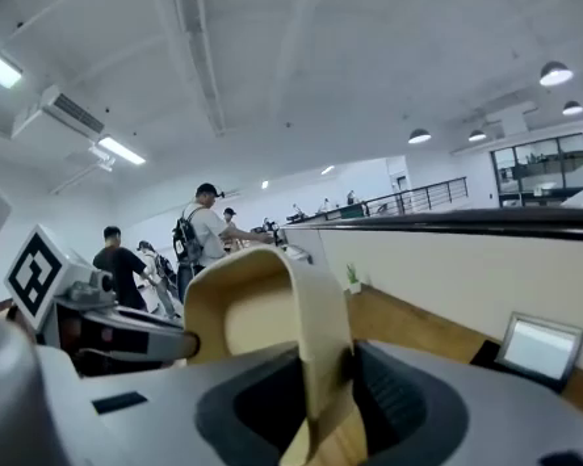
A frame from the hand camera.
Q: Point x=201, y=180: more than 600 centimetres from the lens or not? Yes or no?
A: no
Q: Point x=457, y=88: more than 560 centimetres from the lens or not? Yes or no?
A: no
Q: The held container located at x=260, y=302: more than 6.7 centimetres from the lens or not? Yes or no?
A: yes
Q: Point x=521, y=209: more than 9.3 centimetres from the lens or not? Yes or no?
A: yes
